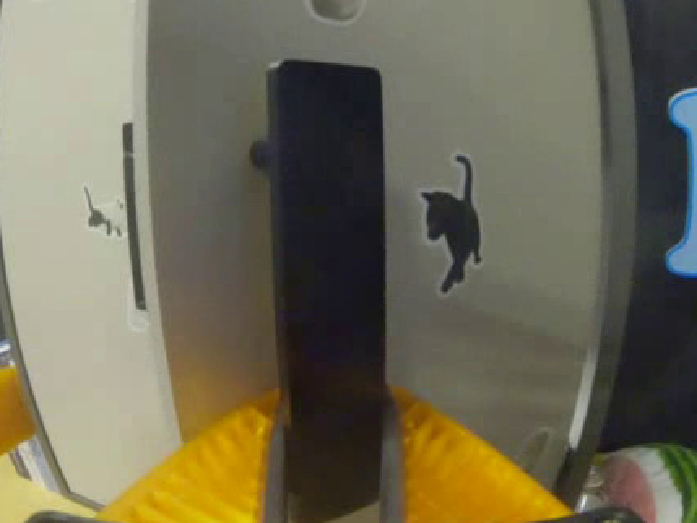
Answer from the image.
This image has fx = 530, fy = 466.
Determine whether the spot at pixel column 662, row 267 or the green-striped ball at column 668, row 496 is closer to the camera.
The green-striped ball at column 668, row 496
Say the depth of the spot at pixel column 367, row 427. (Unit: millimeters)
Approximately 141 mm
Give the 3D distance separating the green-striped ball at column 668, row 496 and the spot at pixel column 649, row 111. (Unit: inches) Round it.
Approximately 23 in
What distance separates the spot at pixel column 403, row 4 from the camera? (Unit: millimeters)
Approximately 167 mm
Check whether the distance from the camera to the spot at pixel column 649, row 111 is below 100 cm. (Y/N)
Y
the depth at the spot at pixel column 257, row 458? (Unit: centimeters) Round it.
Approximately 12 cm
